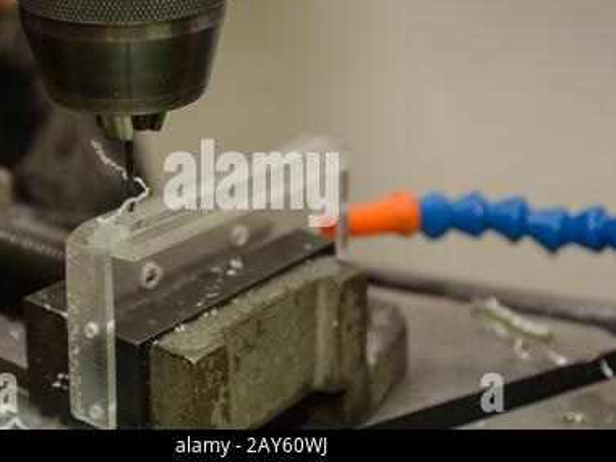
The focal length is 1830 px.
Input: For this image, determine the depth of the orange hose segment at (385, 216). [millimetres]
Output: 821
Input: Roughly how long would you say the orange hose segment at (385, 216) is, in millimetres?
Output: 45
